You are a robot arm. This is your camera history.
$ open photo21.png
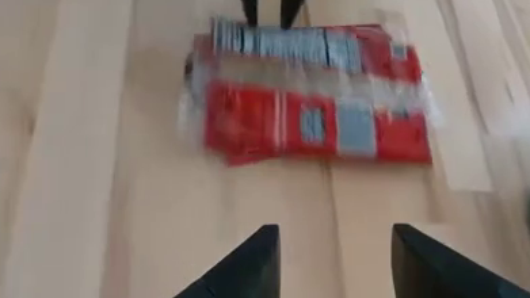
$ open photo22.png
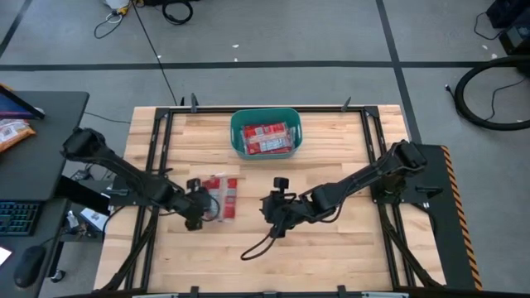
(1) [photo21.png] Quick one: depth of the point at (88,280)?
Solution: Looks like 23.5 cm.
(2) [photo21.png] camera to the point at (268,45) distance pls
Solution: It's 30.8 cm away.
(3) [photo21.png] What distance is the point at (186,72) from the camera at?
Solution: Somewhere near 31.1 cm.
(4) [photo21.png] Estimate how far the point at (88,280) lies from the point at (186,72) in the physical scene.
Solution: They're about 14.8 cm apart.
